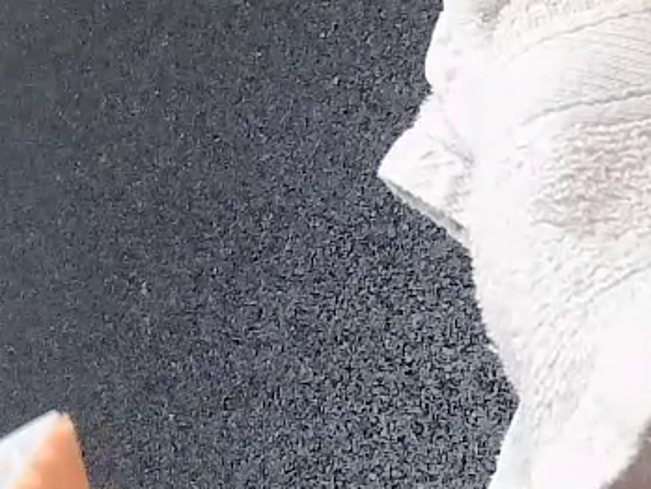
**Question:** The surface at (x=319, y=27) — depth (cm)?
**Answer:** Roughly 32.6 centimetres.

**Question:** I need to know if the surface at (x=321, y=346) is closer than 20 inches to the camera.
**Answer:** Yes

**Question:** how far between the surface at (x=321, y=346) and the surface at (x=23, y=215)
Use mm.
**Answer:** approx 186 millimetres

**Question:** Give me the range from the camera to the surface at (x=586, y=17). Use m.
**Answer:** 0.197 metres, roughly.

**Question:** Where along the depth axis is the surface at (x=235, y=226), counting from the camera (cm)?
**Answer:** It's 32.9 centimetres away.

